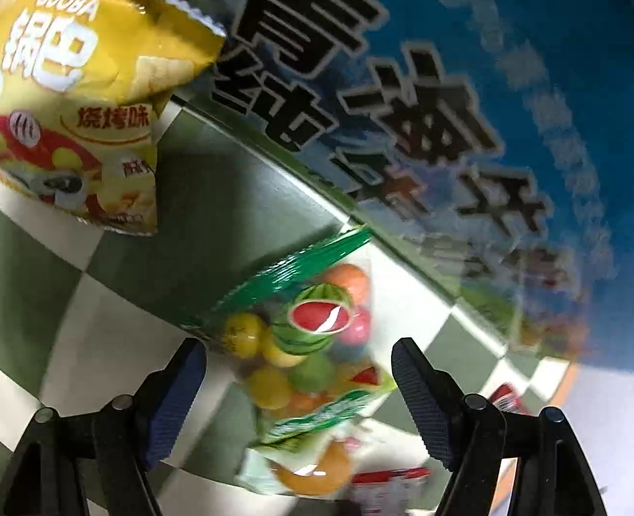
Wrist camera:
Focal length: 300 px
- Let me know whether the spot at pixel column 372, row 379 is farther from the camera than 20 cm.
- no
- For this image, determine the depth of the crinkly candy bag at column 305, row 348.
- The crinkly candy bag at column 305, row 348 sits 11.1 cm from the camera.
- By what amount is the spot at pixel column 326, row 497 deeper than the spot at pixel column 359, row 382?
- Taking the spot at pixel column 359, row 382 as the reference, the spot at pixel column 326, row 497 is farther away by 3.3 cm.
- Tell me how far it is between the spot at pixel column 468, row 359 and the crinkly candy bag at column 305, row 348.
- Between the spot at pixel column 468, row 359 and the crinkly candy bag at column 305, row 348, the distance is 11.9 cm.
- What is the Euclidean distance between the spot at pixel column 359, row 382 and the spot at pixel column 372, row 379?
- As the crow flies, the spot at pixel column 359, row 382 to the spot at pixel column 372, row 379 is 0.6 cm.
